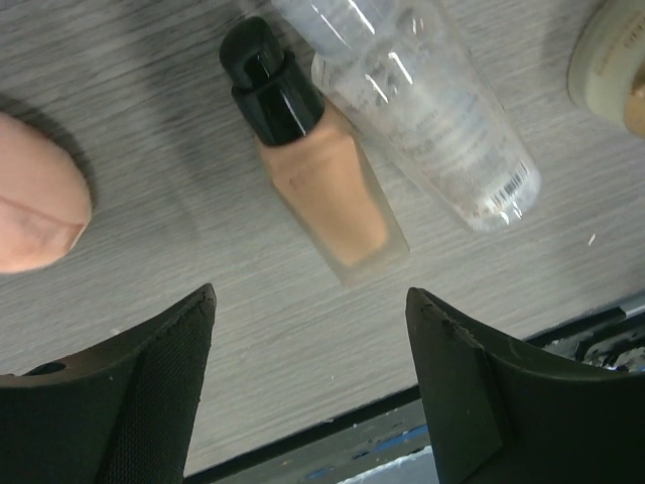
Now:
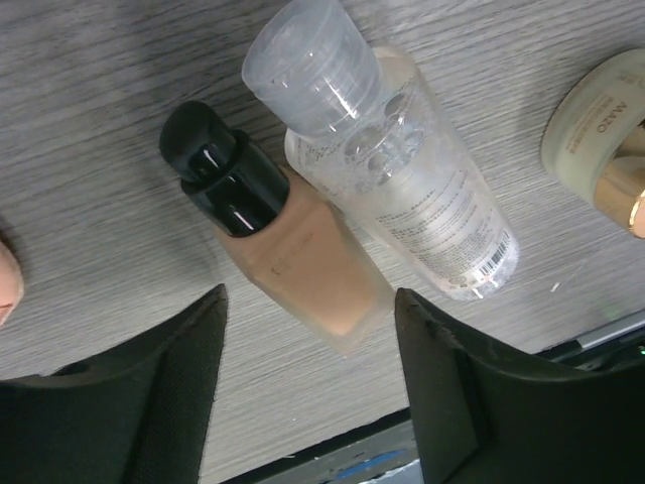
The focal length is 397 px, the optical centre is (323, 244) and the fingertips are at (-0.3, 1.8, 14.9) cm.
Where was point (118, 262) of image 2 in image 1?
[171, 192]
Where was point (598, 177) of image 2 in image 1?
[626, 95]
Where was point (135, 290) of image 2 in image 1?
[187, 222]
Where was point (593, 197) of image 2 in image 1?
[623, 116]
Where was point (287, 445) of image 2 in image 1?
[327, 406]
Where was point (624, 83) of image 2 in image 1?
out of view
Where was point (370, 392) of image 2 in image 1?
[406, 352]
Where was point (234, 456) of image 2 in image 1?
[275, 415]
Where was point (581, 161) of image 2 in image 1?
[609, 82]
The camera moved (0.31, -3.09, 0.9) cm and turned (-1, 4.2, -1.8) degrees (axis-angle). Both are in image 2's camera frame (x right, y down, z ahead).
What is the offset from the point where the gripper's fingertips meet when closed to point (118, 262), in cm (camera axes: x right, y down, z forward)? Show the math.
In image 1: (171, 192)
Lens distortion: small
With the camera's turn undone = (171, 192) rotated by (1, -4.2, 1.8) degrees = (138, 178)
Parallax in y = 178 - 262 = -84 px
Pixels from centre = 178 - 244 = -66 px
Depth = (focal length * move down - pixels from centre * move ahead) / parallax = (397 * (-3.09) - (-66) * 0.9) / (-84) = (-1226.73 - (-59.4)) / (-84) = -1167.33 / (-84) = 13.9 cm
Right of the camera = (x - centre x) * depth / focal length = (118 - 323) * 13.9 / 397 = -7.2 cm
Down from the camera = (y - centre y) * depth / focal length = (262 - 244) * 13.9 / 397 = 0.6 cm
Offset = (right, down, depth) - fingertips = (-7.2, 0.6, 13.9) - (-0.3, 1.8, 14.9) = (-6.9, -1.2, -1.0) cm
Between the fingers? no
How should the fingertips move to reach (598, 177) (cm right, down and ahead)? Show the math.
In image 1: (626, 95)
Lens distortion: small
With the camera's turn undone = (626, 95) rotated by (1, -4.2, 1.8) degrees = (588, 104)
Parallax in y = 104 - 177 = -73 px
Pixels from centre = 104 - 244 = -140 px
Depth = (focal length * move down - pixels from centre * move ahead) / parallax = (397 * (-3.09) - (-140) * 0.9) / (-73) = (-1226.73 - (-126)) / (-73) = -1100.73 / (-73) = 15.1 cm
Right of the camera = (x - centre x) * depth / focal length = (598 - 323) * 15.1 / 397 = 10.5 cm
Down from the camera = (y - centre y) * depth / focal length = (177 - 244) * 15.1 / 397 = -2.5 cm
Offset = (right, down, depth) - fingertips = (10.5, -2.5, 15.1) - (-0.3, 1.8, 14.9) = (10.8, -4.3, 0.2) cm
Between the fingers? no
